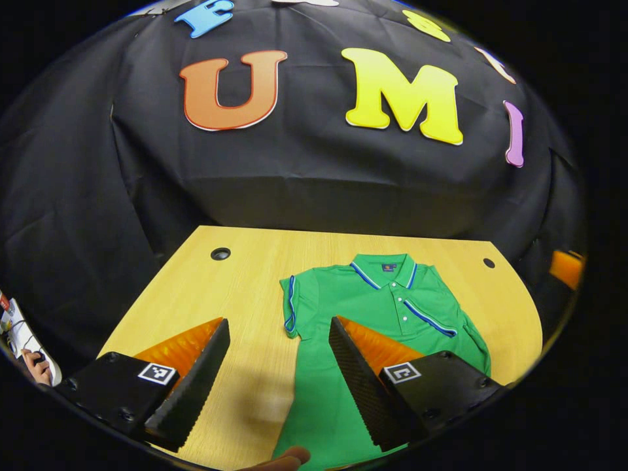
**Question:** Length of the straight line joining pixel <171, 189> and the worktop located at <233, 294>?
**Answer:** 16.3 inches.

**Question:** distance from camera to the worktop located at <233, 294>?
**Answer:** 14.7 inches.

**Question:** Pixel <290, 82> — depth?
**Answer:** 14.7 inches.

**Question:** Distance of pixel <289, 141> from camera < 10 inches? Return a boolean.
**Answer:** False

**Question:** dist pixel <171, 275> to pixel <447, 294>?
**Answer:** 24.9 inches.

**Question:** Let me know the depth of pixel <110, 297>.
**Answer:** 15.8 inches.

**Question:** Distance of pixel <447, 294> from the lens?
**Answer:** 15.0 inches.

